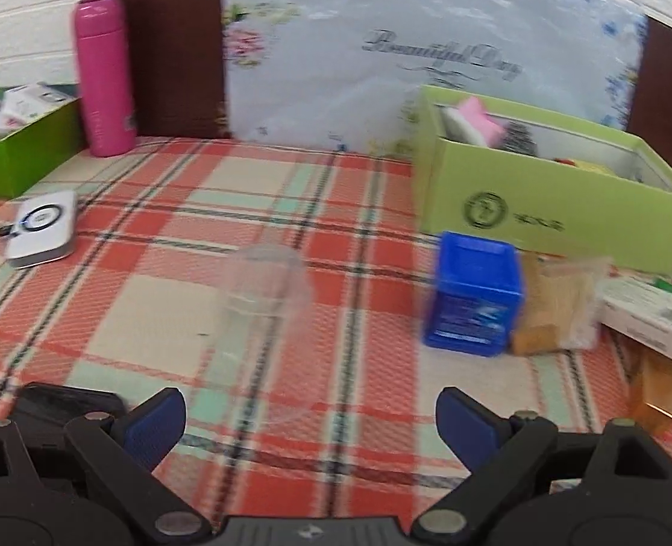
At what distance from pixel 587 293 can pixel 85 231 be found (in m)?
0.41

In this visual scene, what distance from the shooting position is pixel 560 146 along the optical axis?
0.46 metres

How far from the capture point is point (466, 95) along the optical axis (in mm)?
442

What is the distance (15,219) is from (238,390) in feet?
1.00

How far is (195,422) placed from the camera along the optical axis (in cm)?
22.1

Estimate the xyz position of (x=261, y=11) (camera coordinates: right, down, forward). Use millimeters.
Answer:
(-77, -288, 427)

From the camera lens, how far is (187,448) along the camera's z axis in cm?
20.7

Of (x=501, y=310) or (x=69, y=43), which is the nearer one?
(x=501, y=310)

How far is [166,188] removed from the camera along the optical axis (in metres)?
0.41

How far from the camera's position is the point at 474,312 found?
0.840ft

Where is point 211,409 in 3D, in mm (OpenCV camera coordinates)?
(-68, 74, 230)

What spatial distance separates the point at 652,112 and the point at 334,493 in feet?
1.83

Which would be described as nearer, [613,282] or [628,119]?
[613,282]

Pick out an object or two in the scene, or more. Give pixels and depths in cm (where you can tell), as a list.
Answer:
- orange-and-white carton (660, 319): 24.6 cm
- light green open box (557, 214): 34.7 cm
- pink bottle (105, 75): 42.8 cm
- clear plastic cup (265, 298)
- blue cube box (473, 295): 24.9 cm

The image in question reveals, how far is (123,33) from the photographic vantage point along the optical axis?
41.5cm

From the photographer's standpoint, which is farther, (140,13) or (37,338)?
(140,13)

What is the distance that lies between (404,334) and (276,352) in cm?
8.4

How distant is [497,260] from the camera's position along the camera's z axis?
26.7cm
